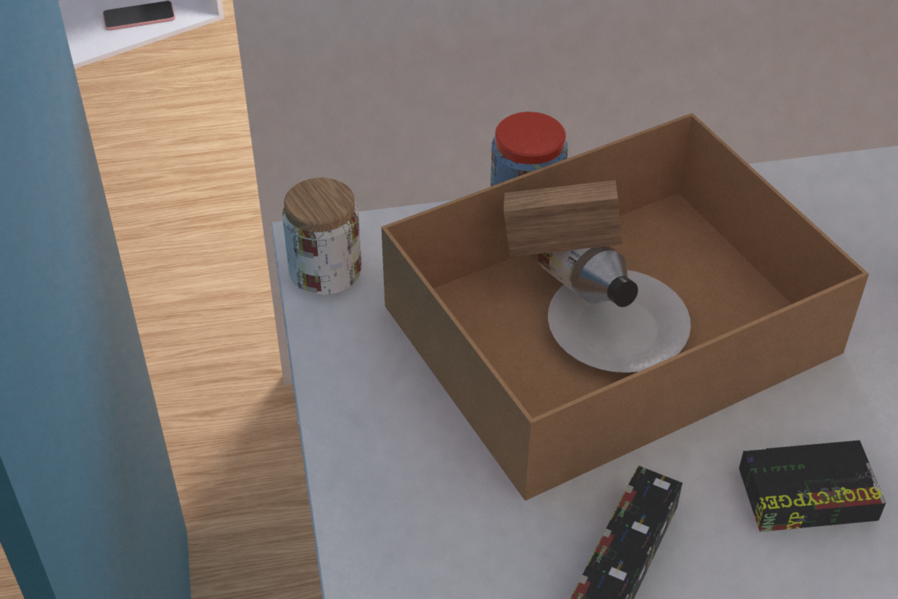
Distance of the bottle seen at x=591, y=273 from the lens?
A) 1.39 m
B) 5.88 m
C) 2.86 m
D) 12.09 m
A) 1.39 m
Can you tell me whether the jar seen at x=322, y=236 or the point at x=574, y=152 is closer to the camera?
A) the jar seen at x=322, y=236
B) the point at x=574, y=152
A) the jar seen at x=322, y=236
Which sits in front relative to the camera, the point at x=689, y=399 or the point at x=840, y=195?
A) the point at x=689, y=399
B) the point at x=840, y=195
A) the point at x=689, y=399
